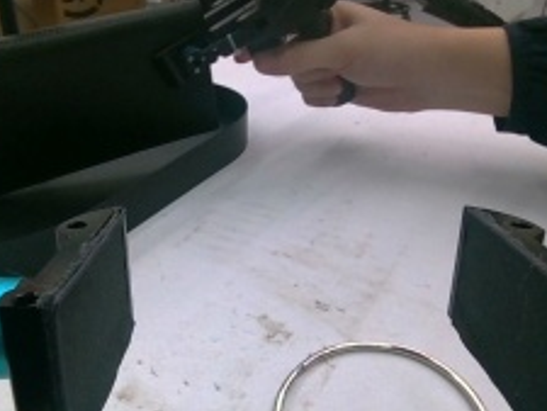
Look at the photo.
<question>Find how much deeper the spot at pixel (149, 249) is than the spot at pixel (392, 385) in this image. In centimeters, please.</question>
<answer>8.4</answer>
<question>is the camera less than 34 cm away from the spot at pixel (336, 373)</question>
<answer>yes</answer>
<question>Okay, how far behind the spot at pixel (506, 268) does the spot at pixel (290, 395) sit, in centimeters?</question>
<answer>13.1</answer>
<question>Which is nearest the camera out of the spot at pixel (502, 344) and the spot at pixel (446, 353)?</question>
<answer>spot at pixel (502, 344)</answer>
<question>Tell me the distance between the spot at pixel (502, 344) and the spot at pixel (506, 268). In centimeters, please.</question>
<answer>1.3</answer>
